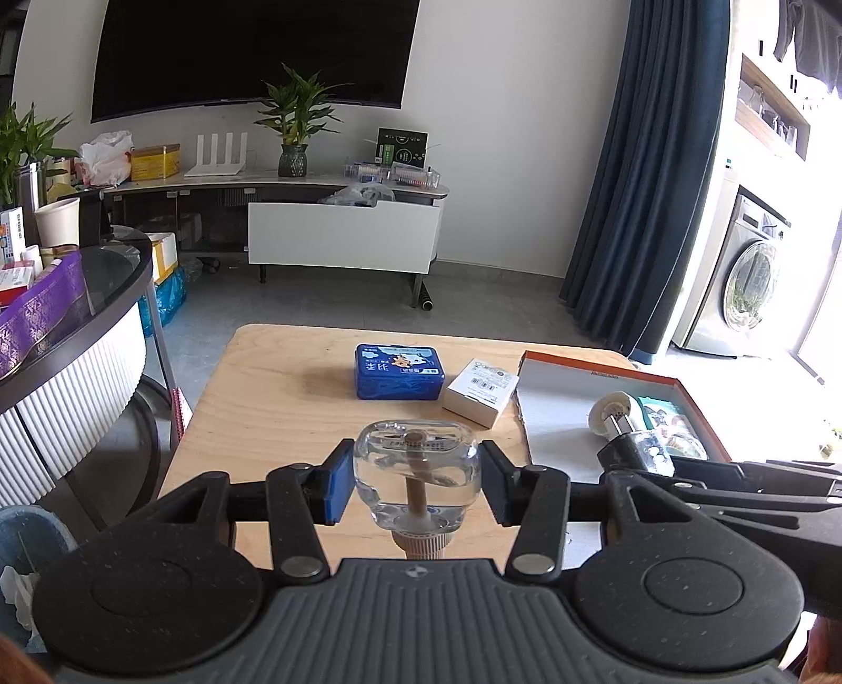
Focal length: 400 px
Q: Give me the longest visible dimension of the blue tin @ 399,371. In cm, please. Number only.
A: 8.8
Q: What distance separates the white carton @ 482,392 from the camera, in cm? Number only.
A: 38.6
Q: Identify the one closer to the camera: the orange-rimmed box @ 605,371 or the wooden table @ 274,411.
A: wooden table
